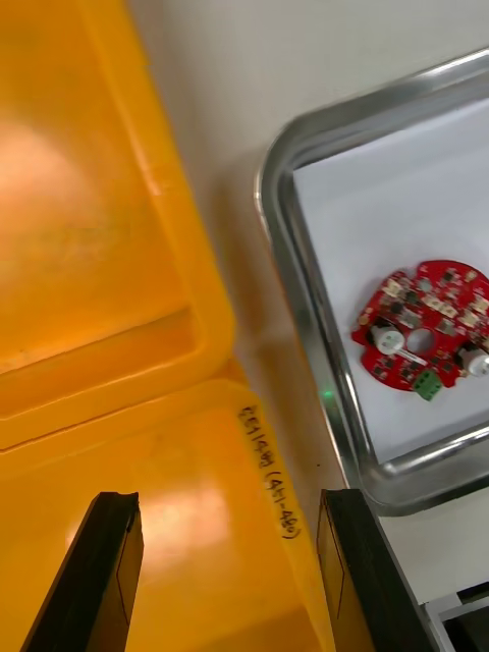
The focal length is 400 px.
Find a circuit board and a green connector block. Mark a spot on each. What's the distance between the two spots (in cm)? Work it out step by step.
Circuit board: at (453, 307), depth: about 24.5 cm
Green connector block: at (428, 383), depth: about 26.1 cm
Gap in the image plane: about 5.0 cm
Depth gap = 26.1 - 24.5 = 1.6 cm
Total distance = sqrt(gap in the image plane^2 + depth gap^2) = sqrt(5.0^2 + 1.6^2) = 5.2 cm
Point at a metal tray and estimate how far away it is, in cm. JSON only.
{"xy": [452, 465], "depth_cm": 27.6}
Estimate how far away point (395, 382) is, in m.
0.267
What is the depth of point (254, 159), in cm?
22.7
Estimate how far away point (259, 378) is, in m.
0.263
